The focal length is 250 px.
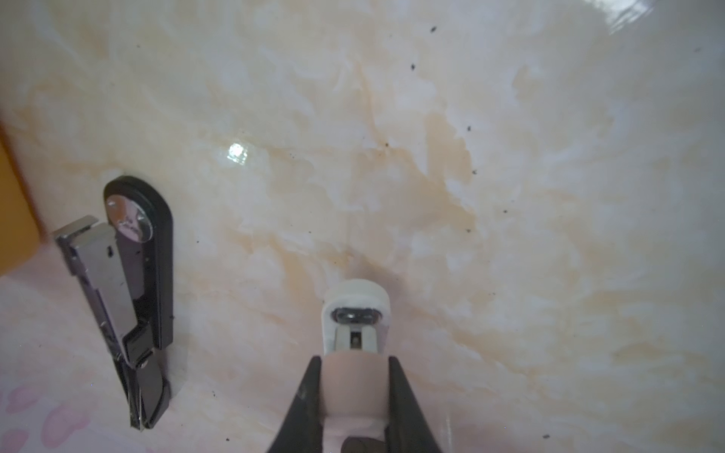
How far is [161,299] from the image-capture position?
0.598 feet

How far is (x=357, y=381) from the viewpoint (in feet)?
0.23

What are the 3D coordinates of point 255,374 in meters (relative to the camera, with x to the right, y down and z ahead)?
(-0.084, 0.119, 0.218)

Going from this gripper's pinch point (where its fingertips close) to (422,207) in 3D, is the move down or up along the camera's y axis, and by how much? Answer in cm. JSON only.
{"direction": "up", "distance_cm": 5.9}

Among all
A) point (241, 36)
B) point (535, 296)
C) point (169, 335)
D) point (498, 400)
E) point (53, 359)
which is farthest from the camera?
point (53, 359)

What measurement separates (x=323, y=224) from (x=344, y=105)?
5.3 centimetres

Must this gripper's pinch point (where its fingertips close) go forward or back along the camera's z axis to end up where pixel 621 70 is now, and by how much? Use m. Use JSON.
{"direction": "back", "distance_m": 0.018}

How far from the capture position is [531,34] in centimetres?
7.7

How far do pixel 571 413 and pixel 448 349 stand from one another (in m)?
0.09

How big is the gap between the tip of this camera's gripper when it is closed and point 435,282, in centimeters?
6.1

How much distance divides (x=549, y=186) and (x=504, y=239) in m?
0.03

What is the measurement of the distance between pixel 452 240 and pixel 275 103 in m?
0.10

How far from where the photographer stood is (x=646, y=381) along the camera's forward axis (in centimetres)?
13.0

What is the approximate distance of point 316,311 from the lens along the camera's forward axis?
0.526 ft

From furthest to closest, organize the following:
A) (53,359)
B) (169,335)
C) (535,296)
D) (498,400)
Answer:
(53,359) > (169,335) > (498,400) > (535,296)

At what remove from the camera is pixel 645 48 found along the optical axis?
73mm

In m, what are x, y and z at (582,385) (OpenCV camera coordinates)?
(0.128, 0.083, 0.141)

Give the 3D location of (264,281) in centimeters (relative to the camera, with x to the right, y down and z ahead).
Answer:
(-5.5, 3.2, 15.7)

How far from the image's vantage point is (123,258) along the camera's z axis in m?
0.16

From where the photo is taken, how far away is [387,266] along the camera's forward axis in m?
0.13

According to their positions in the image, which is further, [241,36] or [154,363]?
[154,363]

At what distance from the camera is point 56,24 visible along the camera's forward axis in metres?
0.11

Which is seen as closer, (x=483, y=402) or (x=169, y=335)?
(x=483, y=402)

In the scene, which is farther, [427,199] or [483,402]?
[483,402]

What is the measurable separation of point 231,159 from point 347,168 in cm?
5.7

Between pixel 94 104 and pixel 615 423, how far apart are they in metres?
0.33

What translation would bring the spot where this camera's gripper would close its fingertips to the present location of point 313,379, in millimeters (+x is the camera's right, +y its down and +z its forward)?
(-12, -6, -14)
